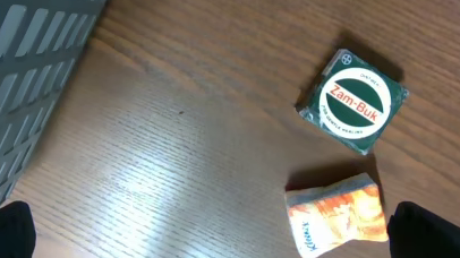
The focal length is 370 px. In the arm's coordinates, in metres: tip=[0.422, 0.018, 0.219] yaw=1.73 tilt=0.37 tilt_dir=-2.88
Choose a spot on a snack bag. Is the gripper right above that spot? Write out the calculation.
Snack bag: pixel (334, 212)
Where the gripper would land: (216, 110)
Offset right in the image ≈ 0.094 m
Offset up in the image ≈ -0.075 m
Image right, in the arm's axes = (cos(yaw), sin(yaw)) = (cos(1.73), sin(1.73)) = (-0.159, 0.987)
Image up, in the arm's axes = (-sin(yaw), cos(yaw)) = (-0.987, -0.159)
Move = offset right * image right + offset up * image up = 0.094 * (-0.159, 0.987) + (-0.075) * (-0.987, -0.159) = (0.059, 0.105) m
New position = tip + move = (0.422, 0.018) + (0.059, 0.105) = (0.481, 0.123) m
Length of the move = sqrt(0.059^2 + 0.105^2) = 0.120 m
Lined up (within 0.02 m)? 0.120 >= 0.02, so no
